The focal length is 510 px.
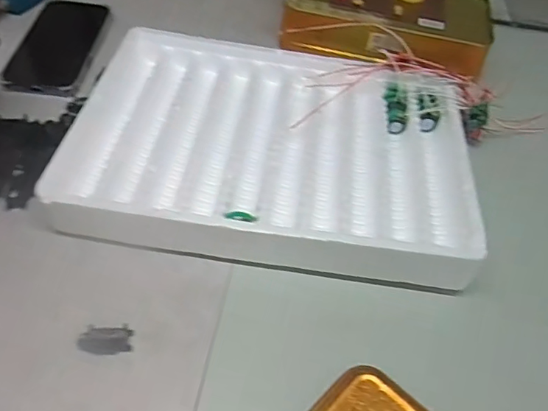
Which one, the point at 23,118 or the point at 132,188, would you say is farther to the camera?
the point at 23,118

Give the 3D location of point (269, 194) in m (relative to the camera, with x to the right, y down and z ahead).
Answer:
(-0.003, -0.009, 0.424)

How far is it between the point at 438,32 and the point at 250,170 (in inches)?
11.42

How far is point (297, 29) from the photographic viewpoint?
1.886 feet

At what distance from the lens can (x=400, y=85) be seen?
510 millimetres

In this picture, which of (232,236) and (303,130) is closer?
(232,236)

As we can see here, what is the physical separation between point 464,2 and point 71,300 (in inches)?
21.76

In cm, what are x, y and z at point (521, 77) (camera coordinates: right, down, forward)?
(33.5, -17.3, 68.7)

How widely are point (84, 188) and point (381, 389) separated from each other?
26.6 cm

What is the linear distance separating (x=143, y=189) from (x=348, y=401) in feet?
0.737

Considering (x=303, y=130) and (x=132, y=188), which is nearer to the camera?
(x=132, y=188)

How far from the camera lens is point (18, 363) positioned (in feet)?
1.102

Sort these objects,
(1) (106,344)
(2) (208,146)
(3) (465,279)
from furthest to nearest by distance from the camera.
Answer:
(2) (208,146), (3) (465,279), (1) (106,344)

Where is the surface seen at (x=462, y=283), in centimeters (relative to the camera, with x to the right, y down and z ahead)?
(14.6, 6.0, 39.3)

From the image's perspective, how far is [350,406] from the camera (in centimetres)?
32.8

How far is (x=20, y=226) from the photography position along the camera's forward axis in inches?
16.12

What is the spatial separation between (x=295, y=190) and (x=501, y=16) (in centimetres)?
48.6

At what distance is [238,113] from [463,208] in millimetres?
223

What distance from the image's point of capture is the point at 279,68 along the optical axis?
0.528 m

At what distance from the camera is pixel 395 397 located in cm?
33.4

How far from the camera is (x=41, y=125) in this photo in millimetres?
477

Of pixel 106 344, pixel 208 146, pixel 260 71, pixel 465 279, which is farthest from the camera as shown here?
pixel 260 71

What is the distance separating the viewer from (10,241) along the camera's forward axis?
0.400 metres
